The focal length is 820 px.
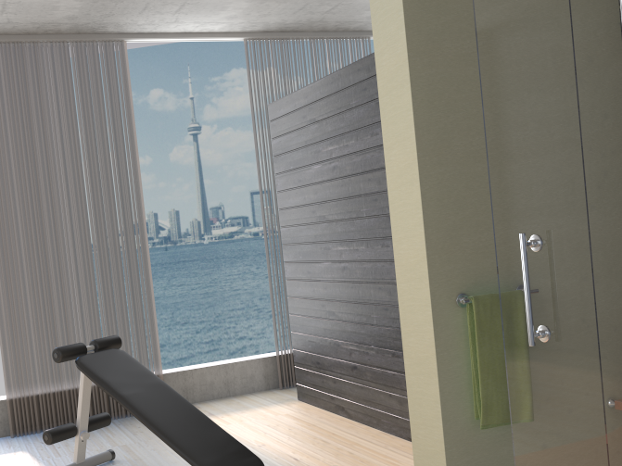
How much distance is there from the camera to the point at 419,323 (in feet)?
8.87

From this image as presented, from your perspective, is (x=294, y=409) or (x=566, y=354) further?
(x=294, y=409)

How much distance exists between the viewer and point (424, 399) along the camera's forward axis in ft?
8.93

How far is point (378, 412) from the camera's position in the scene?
485 cm

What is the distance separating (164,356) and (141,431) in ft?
102

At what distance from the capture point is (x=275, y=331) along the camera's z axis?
6.37 meters

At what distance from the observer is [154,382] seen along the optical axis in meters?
4.25

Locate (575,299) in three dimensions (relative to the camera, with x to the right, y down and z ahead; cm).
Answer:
(66, 17, 209)

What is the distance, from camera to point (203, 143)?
117 ft

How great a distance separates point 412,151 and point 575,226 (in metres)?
0.71

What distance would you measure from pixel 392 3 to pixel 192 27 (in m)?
3.56

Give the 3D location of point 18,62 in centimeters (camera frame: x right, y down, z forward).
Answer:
(-203, -118, 563)

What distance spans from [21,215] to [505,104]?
419 cm

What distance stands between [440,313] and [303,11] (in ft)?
12.4

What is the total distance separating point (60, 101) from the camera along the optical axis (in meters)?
5.74

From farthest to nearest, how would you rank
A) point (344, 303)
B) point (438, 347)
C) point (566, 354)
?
point (344, 303)
point (438, 347)
point (566, 354)

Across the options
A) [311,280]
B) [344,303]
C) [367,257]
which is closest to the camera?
[367,257]

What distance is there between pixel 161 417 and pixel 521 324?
2.24 meters

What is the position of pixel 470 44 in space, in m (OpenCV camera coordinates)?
(0.51, -0.61, 2.73)

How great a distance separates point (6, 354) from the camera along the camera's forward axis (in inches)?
219

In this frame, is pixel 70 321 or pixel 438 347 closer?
pixel 438 347

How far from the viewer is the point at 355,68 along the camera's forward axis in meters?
4.73

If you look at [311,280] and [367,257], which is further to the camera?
[311,280]
